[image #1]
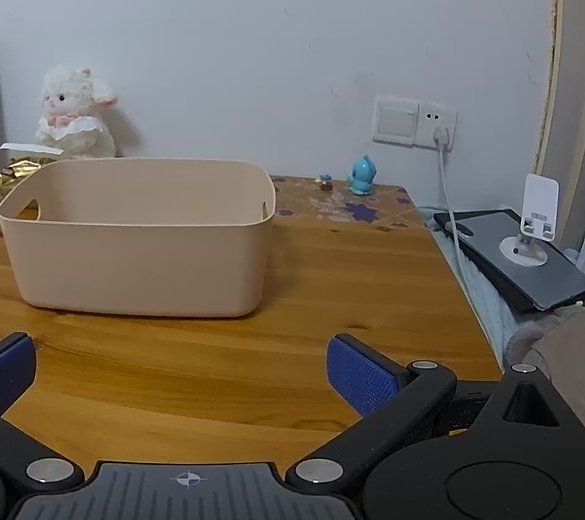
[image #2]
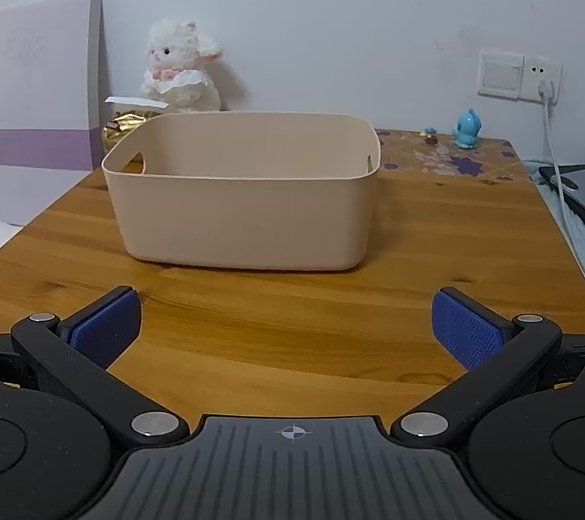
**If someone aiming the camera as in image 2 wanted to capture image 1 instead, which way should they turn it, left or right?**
right

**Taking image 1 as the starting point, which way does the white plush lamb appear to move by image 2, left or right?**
right

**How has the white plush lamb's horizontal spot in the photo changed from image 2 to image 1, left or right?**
left

